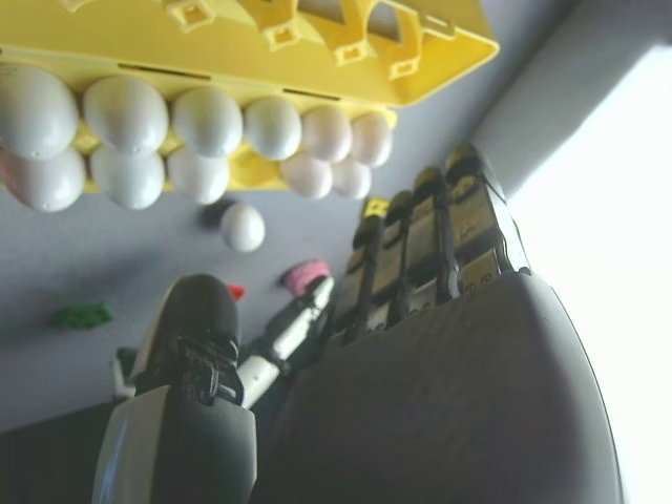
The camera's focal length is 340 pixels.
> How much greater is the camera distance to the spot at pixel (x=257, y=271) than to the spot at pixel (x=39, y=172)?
0.275 m.
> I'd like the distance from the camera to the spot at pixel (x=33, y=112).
0.144 m.
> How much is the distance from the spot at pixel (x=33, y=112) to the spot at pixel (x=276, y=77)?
0.119 m.
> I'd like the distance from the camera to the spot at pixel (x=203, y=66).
0.177 m.
